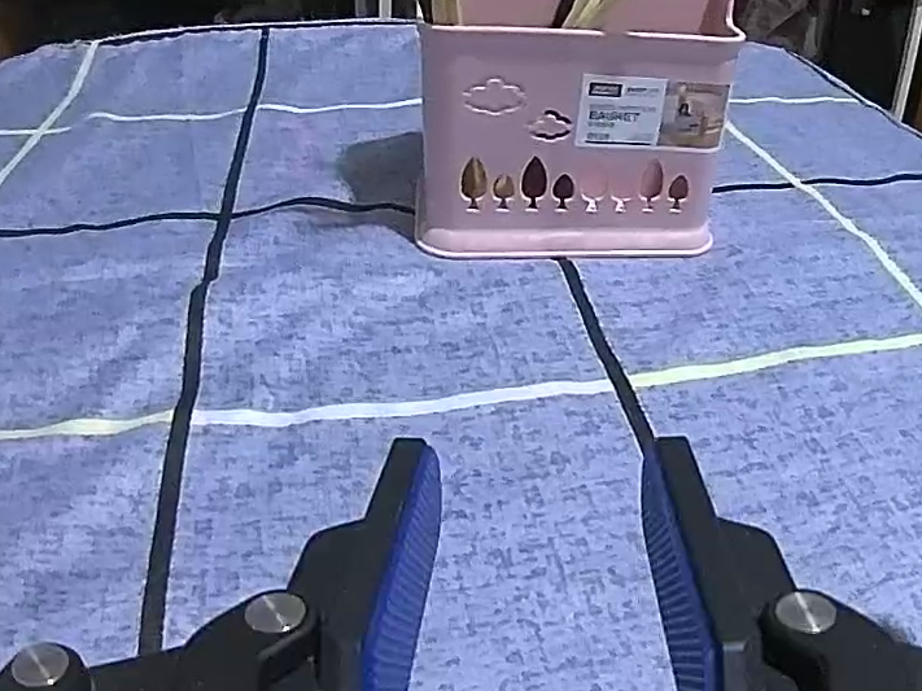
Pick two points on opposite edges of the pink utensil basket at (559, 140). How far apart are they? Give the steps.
Physical span ≈ 13.9 cm
Opposite edges: (422, 93), (728, 99)
Span in pixels = sqrt((728 - 422)^2 + (99 - 93)^2) = 306 px
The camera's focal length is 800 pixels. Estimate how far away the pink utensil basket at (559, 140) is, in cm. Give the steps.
Depth = focal length * physical span / span in pixels = 800 * 13.9 / 306 = 36.3 cm
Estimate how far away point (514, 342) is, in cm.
31.5
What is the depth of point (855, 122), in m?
0.586
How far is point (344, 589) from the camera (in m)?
0.085
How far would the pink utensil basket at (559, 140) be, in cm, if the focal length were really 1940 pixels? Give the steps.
Depth = focal length * physical span / span in pixels = 1940 * 13.9 / 306 = 88.1 cm
